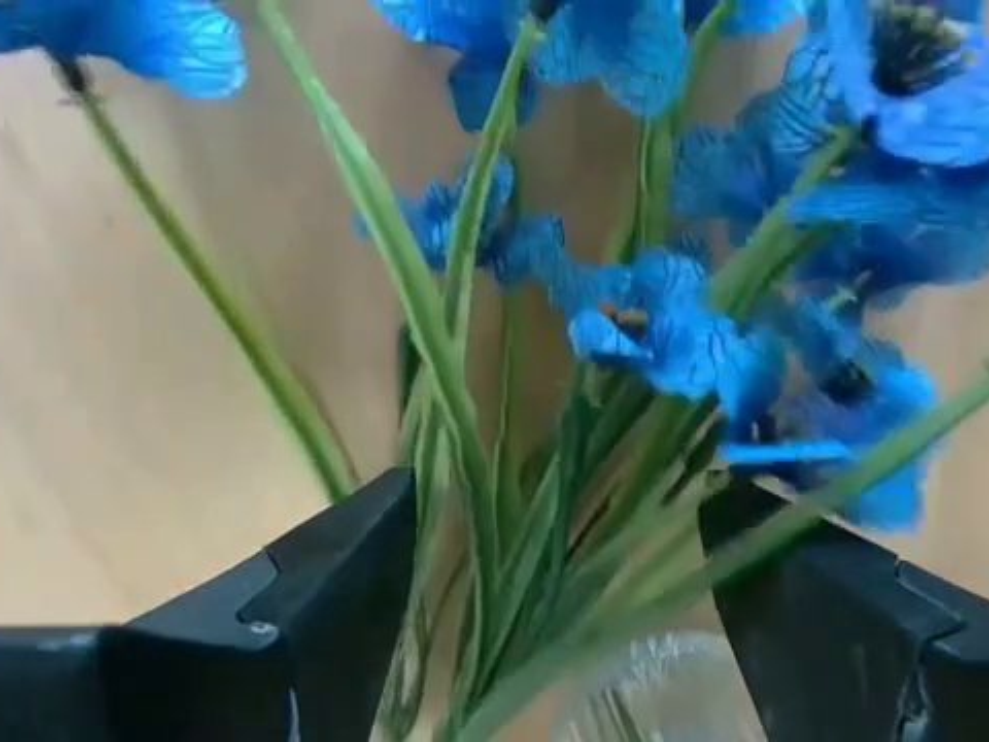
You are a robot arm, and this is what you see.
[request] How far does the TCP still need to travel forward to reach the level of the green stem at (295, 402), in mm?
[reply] 24
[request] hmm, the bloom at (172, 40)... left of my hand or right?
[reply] left
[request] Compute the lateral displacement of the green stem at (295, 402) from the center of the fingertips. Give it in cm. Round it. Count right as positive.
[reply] -5
